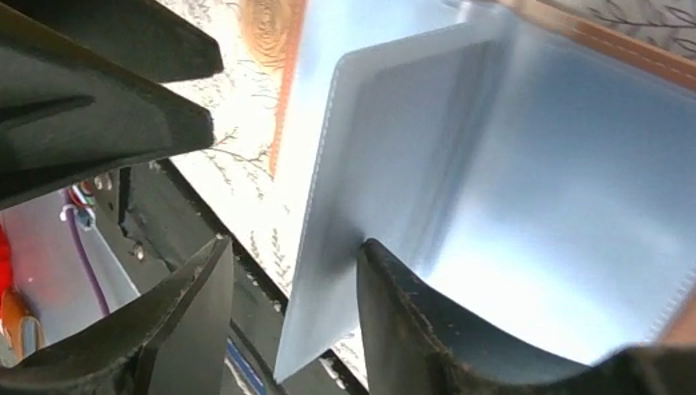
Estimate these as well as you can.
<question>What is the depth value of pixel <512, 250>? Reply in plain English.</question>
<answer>Maybe 162mm.</answer>
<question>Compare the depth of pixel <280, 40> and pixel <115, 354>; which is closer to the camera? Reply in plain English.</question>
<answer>Pixel <115, 354>, I think.</answer>
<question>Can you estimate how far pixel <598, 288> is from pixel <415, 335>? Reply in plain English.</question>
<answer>Roughly 81mm.</answer>
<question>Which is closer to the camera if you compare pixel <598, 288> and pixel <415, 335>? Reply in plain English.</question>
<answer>Should be pixel <415, 335>.</answer>
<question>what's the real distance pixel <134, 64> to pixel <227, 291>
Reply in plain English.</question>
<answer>That's roughly 100mm.</answer>
